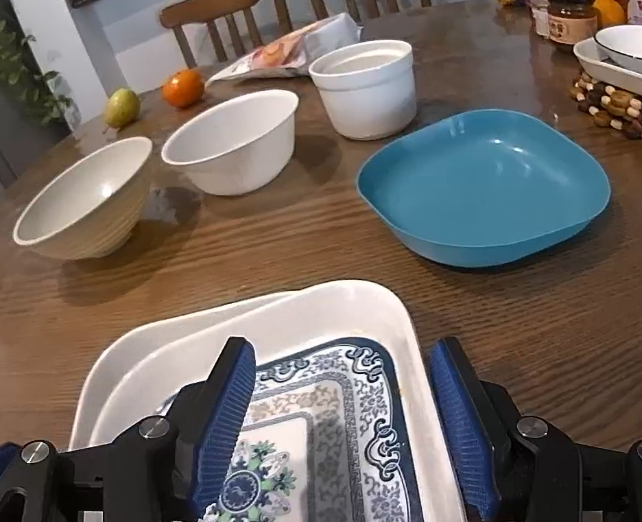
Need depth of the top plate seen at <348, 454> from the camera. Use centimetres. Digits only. 12.3
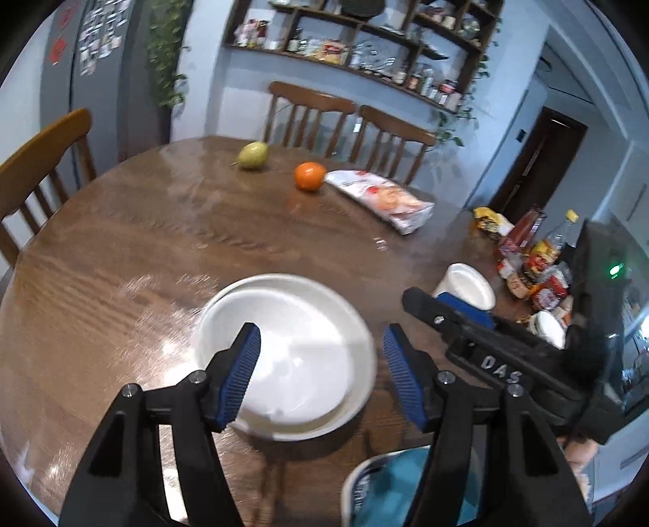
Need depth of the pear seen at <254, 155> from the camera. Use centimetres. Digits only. 43.4
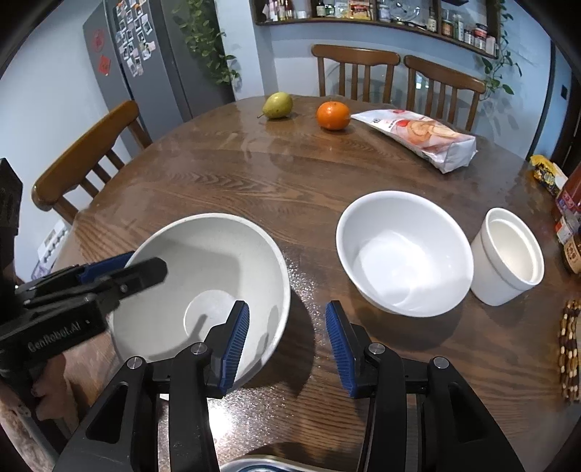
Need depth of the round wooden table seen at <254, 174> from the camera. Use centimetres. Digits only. 29.0
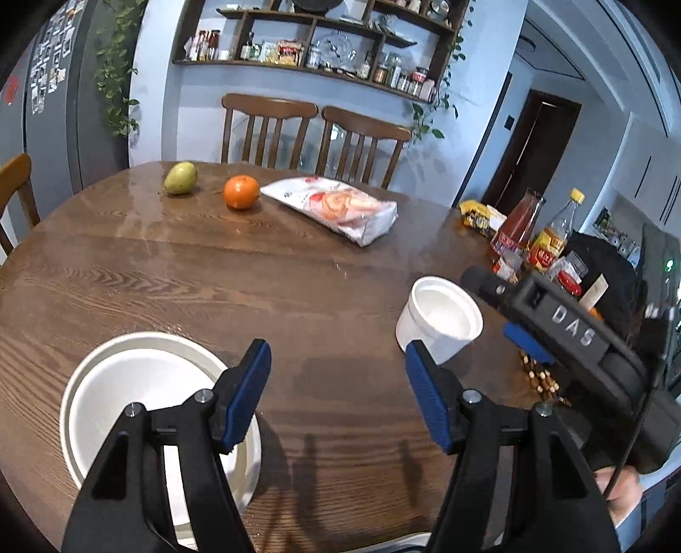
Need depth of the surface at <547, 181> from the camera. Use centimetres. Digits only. 206.5
